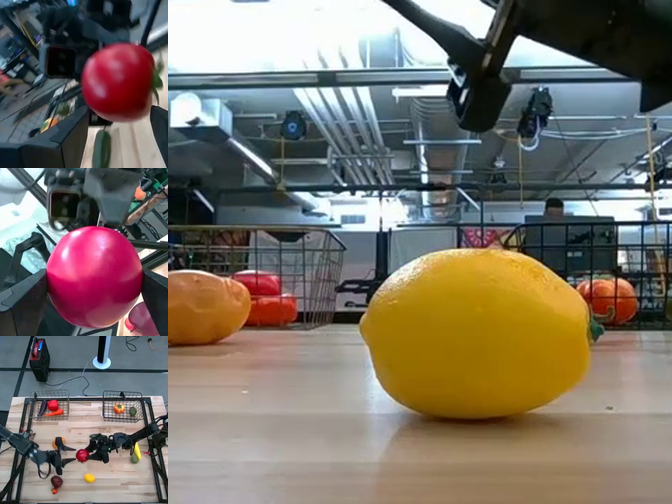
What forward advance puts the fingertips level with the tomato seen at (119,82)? 1.1 cm
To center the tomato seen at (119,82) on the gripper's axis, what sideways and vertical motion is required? left: 0.1 cm and up: 1.9 cm
